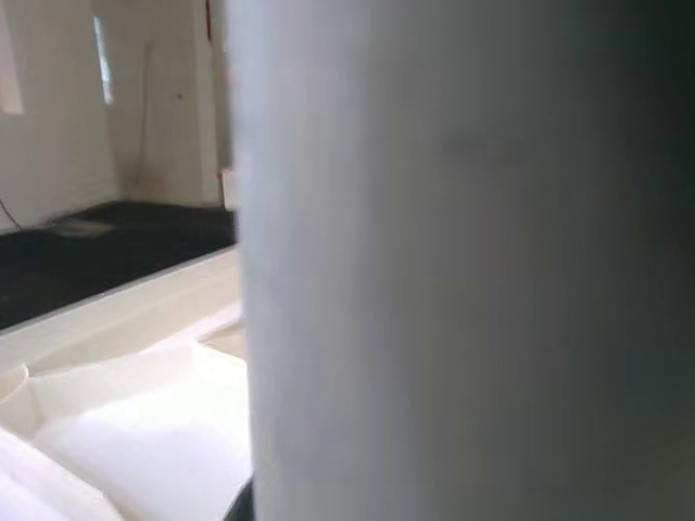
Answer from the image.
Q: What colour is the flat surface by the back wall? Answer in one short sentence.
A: It is black.
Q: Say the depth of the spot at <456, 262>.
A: around 1.8 inches
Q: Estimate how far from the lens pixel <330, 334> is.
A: around 2.3 inches
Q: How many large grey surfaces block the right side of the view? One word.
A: One
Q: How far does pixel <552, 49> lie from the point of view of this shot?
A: around 1.5 inches
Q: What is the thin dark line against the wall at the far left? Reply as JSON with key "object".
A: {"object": "cable"}
